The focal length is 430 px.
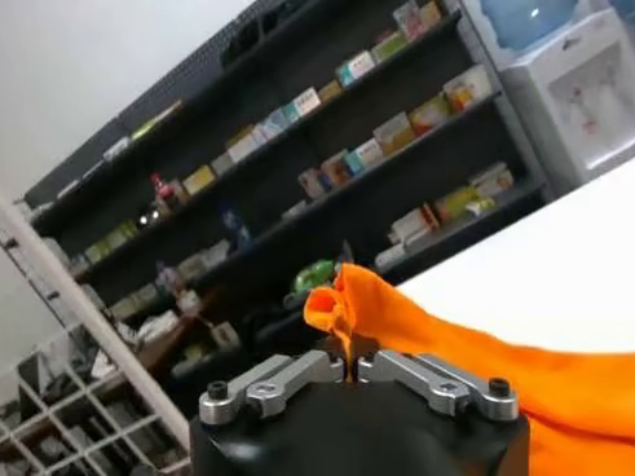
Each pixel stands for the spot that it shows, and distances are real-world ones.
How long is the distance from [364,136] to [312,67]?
0.363 m

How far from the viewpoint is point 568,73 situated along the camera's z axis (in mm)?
1351

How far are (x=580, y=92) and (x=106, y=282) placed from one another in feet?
7.550

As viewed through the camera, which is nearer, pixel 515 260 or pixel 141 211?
pixel 515 260

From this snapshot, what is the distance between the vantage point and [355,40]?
68.84 inches

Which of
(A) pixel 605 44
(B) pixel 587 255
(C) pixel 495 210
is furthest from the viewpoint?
(C) pixel 495 210

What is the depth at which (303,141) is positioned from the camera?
1916 mm

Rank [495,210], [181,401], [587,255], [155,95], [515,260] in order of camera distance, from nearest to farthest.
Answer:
[587,255] < [515,260] < [495,210] < [155,95] < [181,401]

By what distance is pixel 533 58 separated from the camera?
1348 millimetres

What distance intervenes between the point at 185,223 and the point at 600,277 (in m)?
1.949

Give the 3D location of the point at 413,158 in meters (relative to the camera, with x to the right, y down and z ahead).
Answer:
(0.418, -0.346, 1.849)

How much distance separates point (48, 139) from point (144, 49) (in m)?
0.689

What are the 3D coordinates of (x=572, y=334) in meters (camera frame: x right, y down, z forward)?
(0.219, 0.083, 0.360)

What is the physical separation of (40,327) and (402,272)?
1.851 meters

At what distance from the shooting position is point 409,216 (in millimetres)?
1822

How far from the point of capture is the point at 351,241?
200.2cm

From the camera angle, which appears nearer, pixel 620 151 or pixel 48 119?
pixel 620 151

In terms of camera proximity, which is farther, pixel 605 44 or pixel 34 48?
pixel 34 48

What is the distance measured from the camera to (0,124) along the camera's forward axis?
213.0 centimetres

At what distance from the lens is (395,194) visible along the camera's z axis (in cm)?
190.9

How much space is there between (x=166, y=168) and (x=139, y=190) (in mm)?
190

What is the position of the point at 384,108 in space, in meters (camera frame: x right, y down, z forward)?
(0.291, -0.560, 1.833)

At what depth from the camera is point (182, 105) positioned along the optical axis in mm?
1692
